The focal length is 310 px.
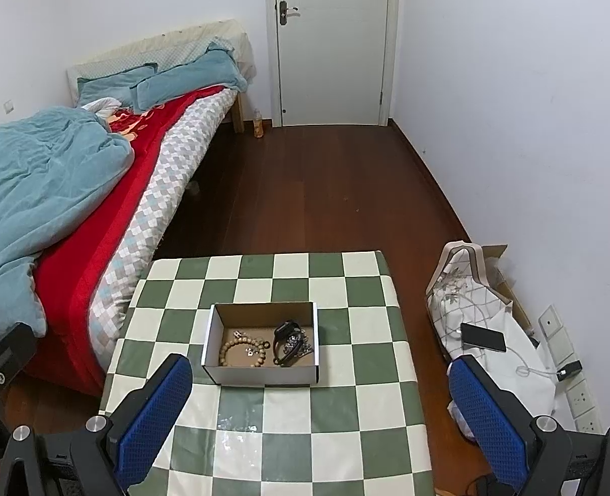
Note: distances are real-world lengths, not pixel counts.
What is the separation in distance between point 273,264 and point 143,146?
2.795 feet

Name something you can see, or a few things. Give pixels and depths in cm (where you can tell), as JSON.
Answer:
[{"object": "bed", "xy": [86, 208], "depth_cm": 75.2}, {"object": "silvery chain", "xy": [298, 344]}, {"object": "phone", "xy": [483, 337], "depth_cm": 76.9}, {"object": "small open cardboard box", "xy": [263, 348], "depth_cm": 52.9}, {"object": "green-and-white checkered desk", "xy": [272, 440], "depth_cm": 40.9}]

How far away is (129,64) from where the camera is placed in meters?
1.79

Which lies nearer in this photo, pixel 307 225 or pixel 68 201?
pixel 68 201

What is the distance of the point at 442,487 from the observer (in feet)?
2.05

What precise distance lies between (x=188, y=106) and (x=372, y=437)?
1.70m

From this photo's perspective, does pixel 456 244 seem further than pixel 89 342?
Yes

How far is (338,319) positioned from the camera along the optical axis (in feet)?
1.88

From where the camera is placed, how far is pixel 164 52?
1.79m

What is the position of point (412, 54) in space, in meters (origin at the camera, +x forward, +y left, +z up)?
(1.664, -0.684, 1.289)

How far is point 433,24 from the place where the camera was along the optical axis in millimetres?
1299

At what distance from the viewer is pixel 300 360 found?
51.2 cm

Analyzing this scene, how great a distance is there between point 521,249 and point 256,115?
2081mm

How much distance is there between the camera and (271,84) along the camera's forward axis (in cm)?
212.9

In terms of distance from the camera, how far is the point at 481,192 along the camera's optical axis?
1143mm

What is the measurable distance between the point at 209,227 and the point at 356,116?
61.41 inches

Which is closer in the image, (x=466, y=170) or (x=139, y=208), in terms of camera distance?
(x=139, y=208)

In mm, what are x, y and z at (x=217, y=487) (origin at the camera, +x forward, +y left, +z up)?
(349, 138, -353)
